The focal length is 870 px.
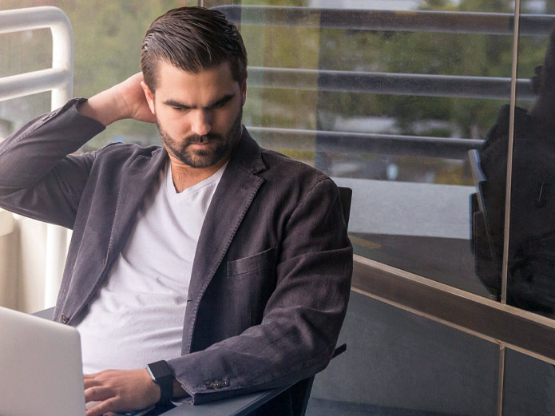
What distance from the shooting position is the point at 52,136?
6.75 feet

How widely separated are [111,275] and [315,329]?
0.56 metres

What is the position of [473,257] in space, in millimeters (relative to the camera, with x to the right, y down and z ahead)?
(480, 121, 2113)

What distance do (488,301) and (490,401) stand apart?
0.28 meters

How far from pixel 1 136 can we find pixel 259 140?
3.89 feet

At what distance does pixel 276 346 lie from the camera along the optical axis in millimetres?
1695

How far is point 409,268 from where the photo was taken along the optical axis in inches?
92.0

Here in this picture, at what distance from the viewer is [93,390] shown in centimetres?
160

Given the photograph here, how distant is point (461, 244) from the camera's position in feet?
7.01

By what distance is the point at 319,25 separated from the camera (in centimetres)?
252

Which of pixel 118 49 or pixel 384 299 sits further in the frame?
pixel 118 49

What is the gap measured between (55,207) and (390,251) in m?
0.91

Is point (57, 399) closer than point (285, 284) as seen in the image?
Yes

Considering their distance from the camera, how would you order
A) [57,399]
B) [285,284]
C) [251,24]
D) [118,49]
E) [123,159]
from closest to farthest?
1. [57,399]
2. [285,284]
3. [123,159]
4. [251,24]
5. [118,49]

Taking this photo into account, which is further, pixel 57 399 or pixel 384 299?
pixel 384 299

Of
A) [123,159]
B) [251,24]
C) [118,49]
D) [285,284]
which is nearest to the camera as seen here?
[285,284]

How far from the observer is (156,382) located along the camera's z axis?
1.65 meters

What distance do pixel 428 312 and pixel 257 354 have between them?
30.0 inches

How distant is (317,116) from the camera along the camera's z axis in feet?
8.45

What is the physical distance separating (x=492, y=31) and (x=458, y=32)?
104 millimetres

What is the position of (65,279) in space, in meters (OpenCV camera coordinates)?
(-0.52, 0.18, 2.11)

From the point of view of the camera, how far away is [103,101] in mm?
2113

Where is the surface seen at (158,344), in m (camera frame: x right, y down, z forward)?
(-0.26, 0.30, 1.89)
